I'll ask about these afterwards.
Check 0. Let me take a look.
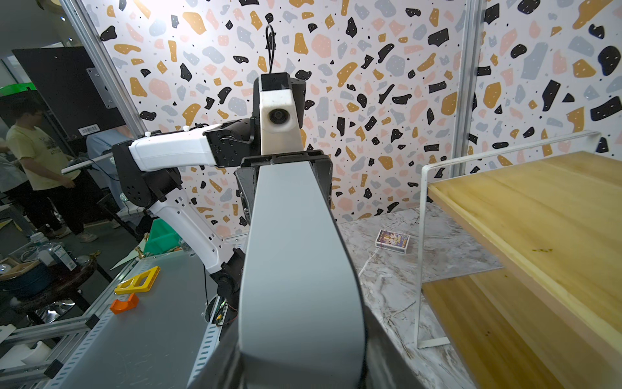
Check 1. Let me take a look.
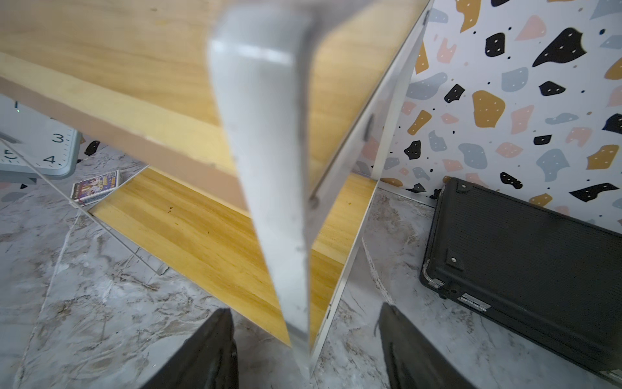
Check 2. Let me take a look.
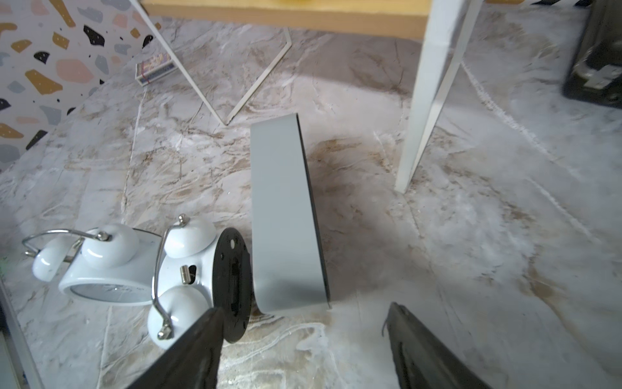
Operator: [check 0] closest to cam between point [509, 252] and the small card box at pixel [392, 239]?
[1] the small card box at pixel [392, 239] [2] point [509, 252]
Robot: [2]
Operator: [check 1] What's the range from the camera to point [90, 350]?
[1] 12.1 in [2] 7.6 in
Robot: [1]
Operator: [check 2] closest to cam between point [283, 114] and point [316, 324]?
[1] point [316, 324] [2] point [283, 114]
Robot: [1]
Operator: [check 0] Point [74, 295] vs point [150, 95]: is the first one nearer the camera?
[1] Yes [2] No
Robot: [2]
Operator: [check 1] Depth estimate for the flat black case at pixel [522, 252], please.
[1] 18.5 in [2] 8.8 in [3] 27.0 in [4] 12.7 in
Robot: [4]
